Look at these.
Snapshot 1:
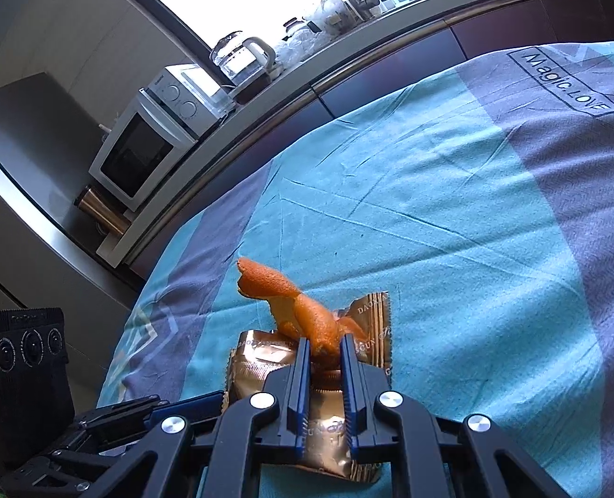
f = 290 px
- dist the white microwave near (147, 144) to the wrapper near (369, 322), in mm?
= 863
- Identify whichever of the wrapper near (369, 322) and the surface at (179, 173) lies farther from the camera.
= surface at (179, 173)
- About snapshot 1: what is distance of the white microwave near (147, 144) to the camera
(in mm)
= 728
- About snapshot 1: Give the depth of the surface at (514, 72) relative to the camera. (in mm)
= 173
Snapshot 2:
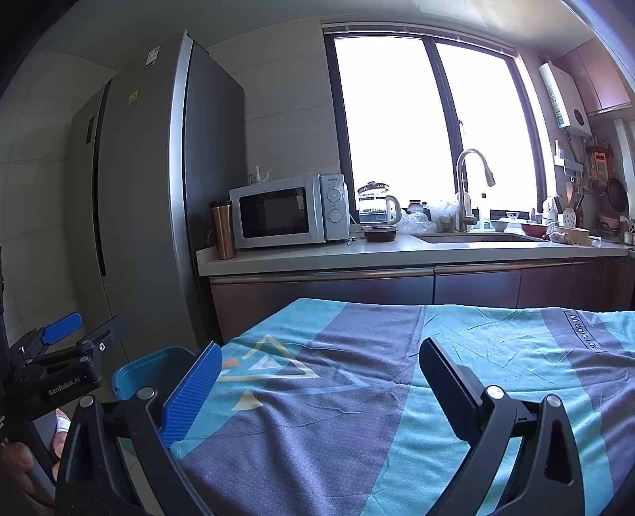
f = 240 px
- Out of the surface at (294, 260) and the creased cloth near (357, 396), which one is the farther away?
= surface at (294, 260)
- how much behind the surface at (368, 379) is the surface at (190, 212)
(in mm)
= 456
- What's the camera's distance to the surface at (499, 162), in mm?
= 1103
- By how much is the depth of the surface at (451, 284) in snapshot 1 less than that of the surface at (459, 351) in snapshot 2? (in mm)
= 190
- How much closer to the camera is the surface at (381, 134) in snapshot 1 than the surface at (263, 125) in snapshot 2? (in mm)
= 881
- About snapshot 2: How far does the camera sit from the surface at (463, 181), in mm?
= 1062
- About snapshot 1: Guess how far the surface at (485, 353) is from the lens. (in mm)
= 83
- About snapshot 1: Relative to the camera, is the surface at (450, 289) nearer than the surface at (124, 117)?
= yes
